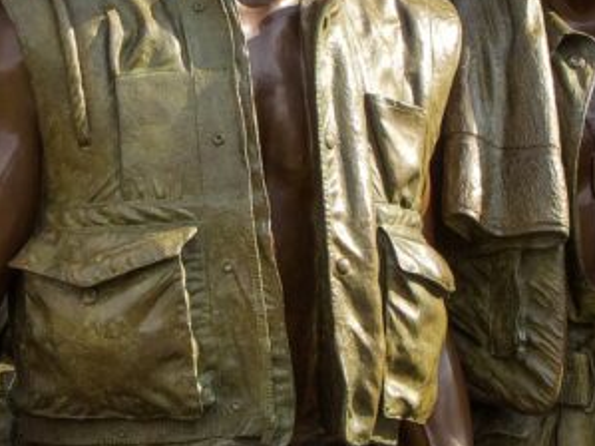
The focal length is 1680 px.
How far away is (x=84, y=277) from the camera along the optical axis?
9.37ft

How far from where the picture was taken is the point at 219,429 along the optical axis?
2926mm

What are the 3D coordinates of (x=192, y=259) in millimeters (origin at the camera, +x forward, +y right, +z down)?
(2895, -181, 64)

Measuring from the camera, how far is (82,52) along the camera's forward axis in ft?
9.62

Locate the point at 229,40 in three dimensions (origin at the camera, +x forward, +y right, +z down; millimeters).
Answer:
(2992, -120, -325)

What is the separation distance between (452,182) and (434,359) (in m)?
0.47

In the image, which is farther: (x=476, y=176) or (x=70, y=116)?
(x=476, y=176)

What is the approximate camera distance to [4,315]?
10.7 ft

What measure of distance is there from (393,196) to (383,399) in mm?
375

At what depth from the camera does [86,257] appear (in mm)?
2882

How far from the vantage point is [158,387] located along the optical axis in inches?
114

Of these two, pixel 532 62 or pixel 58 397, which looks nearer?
pixel 58 397

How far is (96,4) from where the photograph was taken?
2.99m

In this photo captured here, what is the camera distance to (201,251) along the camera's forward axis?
290cm

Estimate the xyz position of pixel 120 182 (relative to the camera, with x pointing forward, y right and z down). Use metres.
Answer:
(2.93, -0.31, -0.07)

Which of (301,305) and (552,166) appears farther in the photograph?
(552,166)

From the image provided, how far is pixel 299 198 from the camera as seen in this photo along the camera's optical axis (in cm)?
308

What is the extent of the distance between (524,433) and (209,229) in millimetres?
1144

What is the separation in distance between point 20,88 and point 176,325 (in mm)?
504

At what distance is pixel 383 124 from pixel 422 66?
218 millimetres

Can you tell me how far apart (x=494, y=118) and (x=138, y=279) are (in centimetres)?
110
